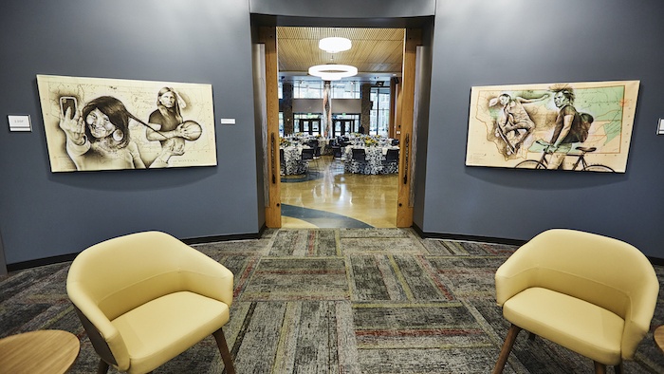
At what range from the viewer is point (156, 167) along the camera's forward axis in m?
3.54

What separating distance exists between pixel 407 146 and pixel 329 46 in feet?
11.3

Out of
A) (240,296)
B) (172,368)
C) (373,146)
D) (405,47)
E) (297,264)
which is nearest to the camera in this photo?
(172,368)

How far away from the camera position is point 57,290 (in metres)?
2.77

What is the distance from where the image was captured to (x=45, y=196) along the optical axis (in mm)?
3178

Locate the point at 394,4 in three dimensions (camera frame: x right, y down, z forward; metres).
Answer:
(0.74, -2.17, 3.74)

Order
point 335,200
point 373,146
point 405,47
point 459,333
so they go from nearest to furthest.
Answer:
point 459,333
point 405,47
point 335,200
point 373,146

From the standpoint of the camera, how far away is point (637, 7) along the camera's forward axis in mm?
3109

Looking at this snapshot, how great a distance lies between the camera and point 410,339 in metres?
2.13

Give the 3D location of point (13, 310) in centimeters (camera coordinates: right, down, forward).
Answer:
(-250, 97, 248)

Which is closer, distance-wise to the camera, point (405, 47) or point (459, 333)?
point (459, 333)

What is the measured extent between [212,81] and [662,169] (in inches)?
194

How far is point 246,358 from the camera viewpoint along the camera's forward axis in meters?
1.96

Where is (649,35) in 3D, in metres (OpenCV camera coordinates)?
(3.14, -1.50, 3.12)

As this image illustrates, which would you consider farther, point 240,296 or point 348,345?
point 240,296

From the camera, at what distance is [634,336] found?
1.33 m

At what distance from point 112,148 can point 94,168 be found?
27cm

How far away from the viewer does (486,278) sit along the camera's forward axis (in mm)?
3027

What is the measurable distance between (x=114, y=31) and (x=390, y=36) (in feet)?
17.9

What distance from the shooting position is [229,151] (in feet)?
12.7

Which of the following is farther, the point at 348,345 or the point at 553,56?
the point at 553,56

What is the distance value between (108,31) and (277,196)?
2622 mm

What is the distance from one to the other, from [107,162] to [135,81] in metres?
0.91
